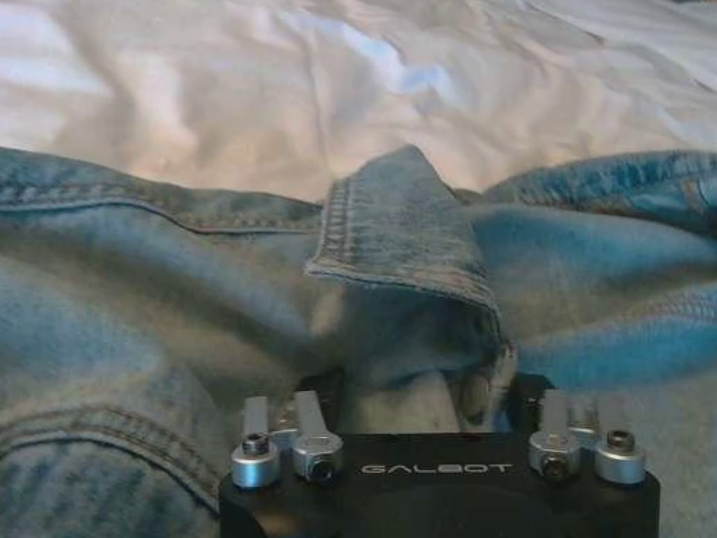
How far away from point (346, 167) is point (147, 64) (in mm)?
172

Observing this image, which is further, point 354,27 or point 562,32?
point 562,32

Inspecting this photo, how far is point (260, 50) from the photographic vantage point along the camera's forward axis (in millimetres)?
490

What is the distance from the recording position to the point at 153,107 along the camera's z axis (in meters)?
0.387

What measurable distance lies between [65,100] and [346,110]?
21.3 centimetres

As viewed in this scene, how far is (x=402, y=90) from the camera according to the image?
532 millimetres

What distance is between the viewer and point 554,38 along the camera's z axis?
2.901 ft

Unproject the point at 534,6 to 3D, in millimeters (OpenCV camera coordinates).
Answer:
(402, -600, 1211)

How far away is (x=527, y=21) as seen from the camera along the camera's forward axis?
100.3 centimetres

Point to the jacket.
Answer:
[111, 336]

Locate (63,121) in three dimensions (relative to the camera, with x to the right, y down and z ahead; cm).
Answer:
(-18.0, -9.0, 34.1)

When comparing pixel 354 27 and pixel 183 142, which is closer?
pixel 183 142

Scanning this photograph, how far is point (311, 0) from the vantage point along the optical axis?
692 mm

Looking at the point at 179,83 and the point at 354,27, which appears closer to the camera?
the point at 179,83

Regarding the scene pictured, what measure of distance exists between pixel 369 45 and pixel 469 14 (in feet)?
1.549

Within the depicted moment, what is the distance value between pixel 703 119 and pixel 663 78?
128 millimetres

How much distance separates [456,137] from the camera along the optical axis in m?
0.467

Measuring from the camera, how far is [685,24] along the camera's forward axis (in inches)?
37.12
